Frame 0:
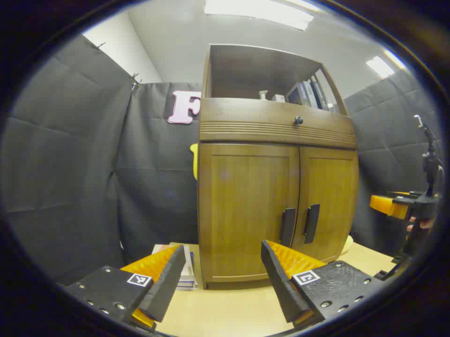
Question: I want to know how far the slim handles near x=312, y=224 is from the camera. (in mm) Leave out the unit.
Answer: 398

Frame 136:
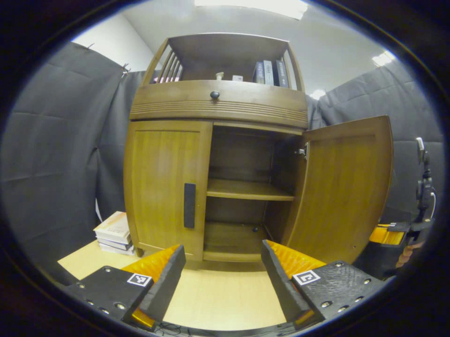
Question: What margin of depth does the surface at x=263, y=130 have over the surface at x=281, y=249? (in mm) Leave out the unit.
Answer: 317

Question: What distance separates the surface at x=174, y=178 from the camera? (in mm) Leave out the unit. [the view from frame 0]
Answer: 917

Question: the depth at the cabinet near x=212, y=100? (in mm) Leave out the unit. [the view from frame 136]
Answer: 405

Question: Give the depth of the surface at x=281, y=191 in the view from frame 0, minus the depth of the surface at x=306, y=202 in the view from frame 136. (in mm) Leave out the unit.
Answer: 62

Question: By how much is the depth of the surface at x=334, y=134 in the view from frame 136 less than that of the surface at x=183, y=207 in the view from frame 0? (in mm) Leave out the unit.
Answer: 642

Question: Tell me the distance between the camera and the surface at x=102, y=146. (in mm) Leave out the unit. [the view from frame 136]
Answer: 838

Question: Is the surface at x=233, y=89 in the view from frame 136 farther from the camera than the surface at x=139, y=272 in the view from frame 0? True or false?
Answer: True

